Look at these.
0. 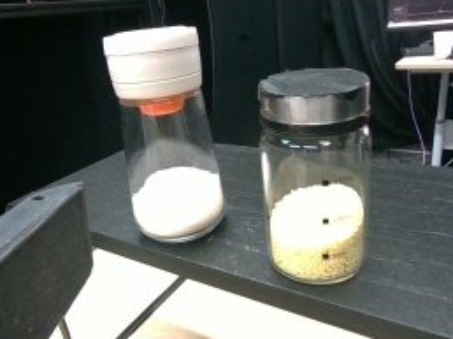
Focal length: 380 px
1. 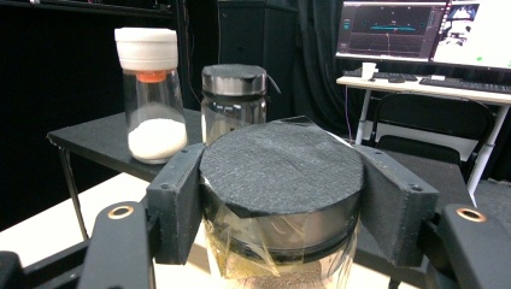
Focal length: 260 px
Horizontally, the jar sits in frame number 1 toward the left.
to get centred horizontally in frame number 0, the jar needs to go left.
